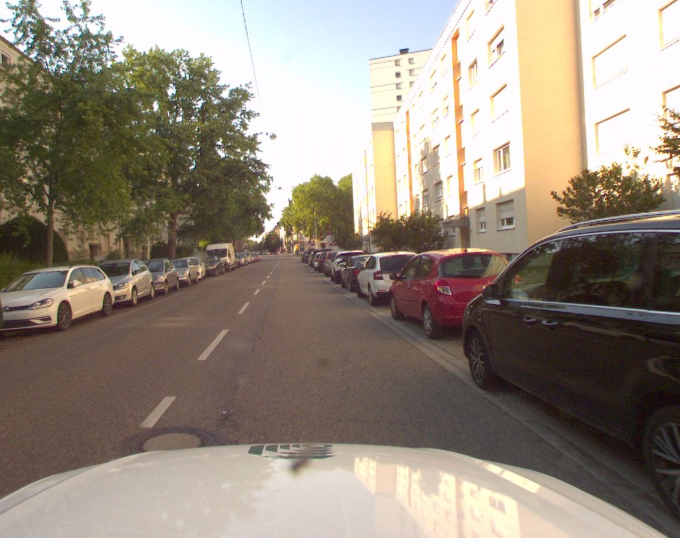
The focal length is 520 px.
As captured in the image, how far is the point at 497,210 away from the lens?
1086 inches

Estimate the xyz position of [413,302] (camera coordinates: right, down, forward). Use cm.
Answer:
(132, 61, 1002)

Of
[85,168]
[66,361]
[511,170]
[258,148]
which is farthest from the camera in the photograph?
[258,148]

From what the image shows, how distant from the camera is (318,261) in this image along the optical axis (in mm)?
41299

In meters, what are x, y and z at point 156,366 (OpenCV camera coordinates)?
(-2.69, 1.39, 7.26)

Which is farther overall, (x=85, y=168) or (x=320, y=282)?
(x=320, y=282)

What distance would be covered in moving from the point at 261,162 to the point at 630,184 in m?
33.7

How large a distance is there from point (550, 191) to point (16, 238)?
25.4m

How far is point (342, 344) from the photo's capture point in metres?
8.88

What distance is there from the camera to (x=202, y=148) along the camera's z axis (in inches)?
1558

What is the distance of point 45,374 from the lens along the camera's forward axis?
6676mm

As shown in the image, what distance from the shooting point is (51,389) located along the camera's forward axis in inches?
233

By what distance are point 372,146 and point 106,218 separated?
1730 inches

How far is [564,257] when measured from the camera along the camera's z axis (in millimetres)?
4237

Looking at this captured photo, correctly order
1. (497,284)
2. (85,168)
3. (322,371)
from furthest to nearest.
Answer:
(85,168) → (322,371) → (497,284)

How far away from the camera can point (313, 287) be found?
2369cm

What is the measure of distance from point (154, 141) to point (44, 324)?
1332 cm

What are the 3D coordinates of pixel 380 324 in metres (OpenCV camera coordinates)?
(0.78, 1.16, 11.34)

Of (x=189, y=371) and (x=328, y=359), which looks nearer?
(x=189, y=371)

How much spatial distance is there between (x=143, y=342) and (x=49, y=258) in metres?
14.7

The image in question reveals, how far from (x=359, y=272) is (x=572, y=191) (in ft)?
26.8

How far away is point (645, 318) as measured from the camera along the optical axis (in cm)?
337

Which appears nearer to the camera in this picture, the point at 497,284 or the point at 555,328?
the point at 555,328
